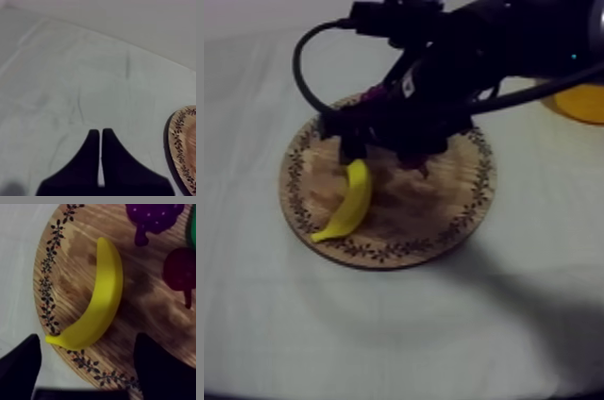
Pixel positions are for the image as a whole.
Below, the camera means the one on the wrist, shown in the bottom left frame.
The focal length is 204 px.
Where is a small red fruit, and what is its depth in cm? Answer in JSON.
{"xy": [184, 267], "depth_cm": 17.8}
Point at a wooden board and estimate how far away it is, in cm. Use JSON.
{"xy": [165, 326], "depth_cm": 22.7}
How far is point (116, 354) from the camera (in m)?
0.24
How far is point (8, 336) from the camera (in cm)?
30.8
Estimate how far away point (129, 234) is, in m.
0.24
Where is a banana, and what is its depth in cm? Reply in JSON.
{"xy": [105, 294], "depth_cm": 21.5}
